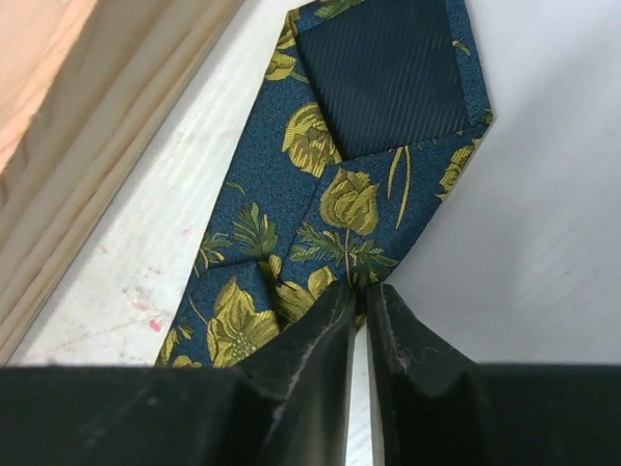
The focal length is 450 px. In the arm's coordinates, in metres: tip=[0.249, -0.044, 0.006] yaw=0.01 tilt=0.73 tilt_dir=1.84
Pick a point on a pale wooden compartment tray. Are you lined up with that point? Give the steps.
Pale wooden compartment tray: pixel (65, 69)
Spot straight below the gripper: (360, 289)
Offset right in the image ~ -0.063 m
Offset up in the image ~ 0.066 m
Image right, in the arm's axes = (cos(yaw), sin(yaw)) = (cos(0.01), sin(0.01)) = (1.000, 0.010)
Image up, in the arm's axes = (-sin(yaw), cos(yaw)) = (-0.010, 1.000)
Move = offset right * image right + offset up * image up = -0.063 * (1.000, 0.010) + 0.066 * (-0.010, 1.000) = (-0.064, 0.065) m
Target = tip + move = (0.249, -0.044) + (-0.064, 0.065) = (0.185, 0.021) m
Length of the move = sqrt((-0.064)**2 + 0.065**2) = 0.091 m
Lined up (within 0.02 m)? 0.091 >= 0.02, so no
